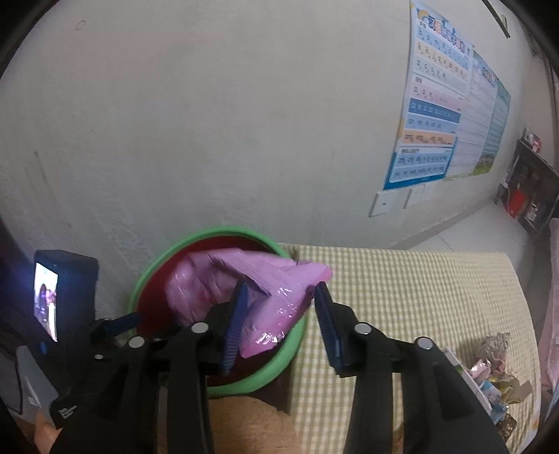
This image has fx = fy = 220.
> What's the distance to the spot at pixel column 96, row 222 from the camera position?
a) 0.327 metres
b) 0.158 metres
a
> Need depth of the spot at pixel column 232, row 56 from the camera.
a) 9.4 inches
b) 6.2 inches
a
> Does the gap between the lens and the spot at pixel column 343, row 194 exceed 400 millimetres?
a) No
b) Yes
b
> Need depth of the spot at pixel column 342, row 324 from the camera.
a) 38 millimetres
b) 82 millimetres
b
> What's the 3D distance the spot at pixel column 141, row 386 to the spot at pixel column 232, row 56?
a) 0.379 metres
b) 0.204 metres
a
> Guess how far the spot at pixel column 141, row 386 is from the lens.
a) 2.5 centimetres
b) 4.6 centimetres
b
